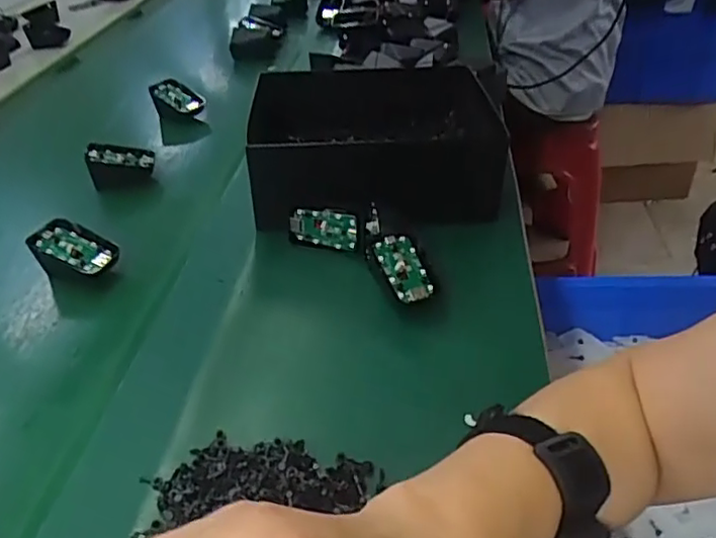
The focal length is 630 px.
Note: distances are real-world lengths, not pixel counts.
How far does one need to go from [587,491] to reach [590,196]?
50.23 inches

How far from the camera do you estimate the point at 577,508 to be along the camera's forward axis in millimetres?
282

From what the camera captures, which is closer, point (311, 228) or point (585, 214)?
point (311, 228)

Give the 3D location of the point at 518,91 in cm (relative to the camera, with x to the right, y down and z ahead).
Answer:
(27.8, -30.8, 108.6)

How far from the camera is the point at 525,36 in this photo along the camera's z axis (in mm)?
1092

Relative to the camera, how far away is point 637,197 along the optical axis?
1731 mm

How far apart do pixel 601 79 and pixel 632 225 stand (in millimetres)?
668

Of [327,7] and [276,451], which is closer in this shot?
[276,451]

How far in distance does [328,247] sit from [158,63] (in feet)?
3.294

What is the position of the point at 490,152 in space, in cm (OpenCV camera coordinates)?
(11.7, -10.3, 55.2)

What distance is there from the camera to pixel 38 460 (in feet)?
1.368

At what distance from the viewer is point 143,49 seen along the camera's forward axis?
1.276m

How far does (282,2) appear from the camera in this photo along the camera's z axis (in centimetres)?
103.6

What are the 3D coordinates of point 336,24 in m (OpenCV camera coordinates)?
(-0.032, -0.358, 0.917)

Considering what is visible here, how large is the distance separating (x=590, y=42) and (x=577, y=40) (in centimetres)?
2.7

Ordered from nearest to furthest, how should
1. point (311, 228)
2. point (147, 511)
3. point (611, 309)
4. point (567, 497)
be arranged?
point (567, 497)
point (147, 511)
point (311, 228)
point (611, 309)

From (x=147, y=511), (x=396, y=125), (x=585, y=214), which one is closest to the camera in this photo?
(x=147, y=511)

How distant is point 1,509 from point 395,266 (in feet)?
1.018

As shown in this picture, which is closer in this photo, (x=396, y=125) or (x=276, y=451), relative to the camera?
(x=276, y=451)

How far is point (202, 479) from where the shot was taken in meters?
0.366

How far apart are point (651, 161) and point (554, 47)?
2.338ft

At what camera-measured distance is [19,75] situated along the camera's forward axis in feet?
3.033

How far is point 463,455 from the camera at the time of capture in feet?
0.933
